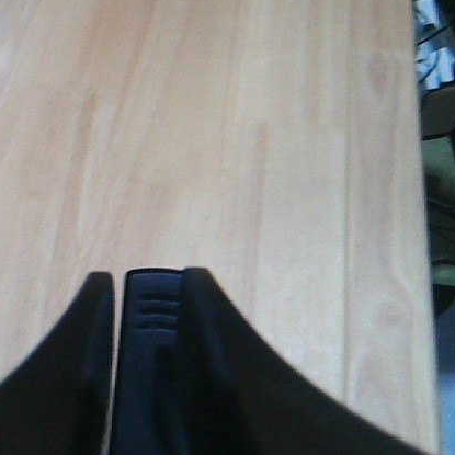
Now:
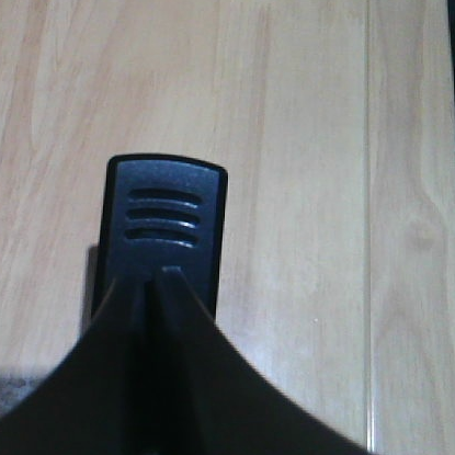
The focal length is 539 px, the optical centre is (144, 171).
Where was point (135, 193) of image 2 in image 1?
[143, 296]
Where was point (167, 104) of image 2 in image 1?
[182, 207]
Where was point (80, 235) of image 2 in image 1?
hidden
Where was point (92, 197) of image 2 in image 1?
hidden
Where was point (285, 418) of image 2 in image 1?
on the gripper
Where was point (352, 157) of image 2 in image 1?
[334, 247]
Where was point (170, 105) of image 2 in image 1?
[185, 208]
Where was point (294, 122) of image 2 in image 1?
[285, 218]
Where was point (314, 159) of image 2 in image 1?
[302, 249]
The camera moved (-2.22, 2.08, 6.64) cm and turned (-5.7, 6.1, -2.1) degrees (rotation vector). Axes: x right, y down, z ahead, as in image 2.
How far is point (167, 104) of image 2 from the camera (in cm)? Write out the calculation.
Match in image 1: (182, 207)
Lens distortion: small
With the camera's turn undone = (182, 207) rotated by (5.7, -6.1, 2.1) degrees = (124, 154)
Shift in y = 154 - 104 = 50 px
Pixels from centre = 154 - 171 = -17 px
Depth = (focal length × move down - pixels from centre × move ahead) / shift = (539 × 2.08 - (-17) × 6.64) / 50 = (1121.12 - (-112.88)) / 50 = 1234 / 50 = 24.7 cm
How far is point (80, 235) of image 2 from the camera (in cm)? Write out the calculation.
Match in image 1: hidden, so can't triangulate
Depth by eye ≈ 22.2 cm
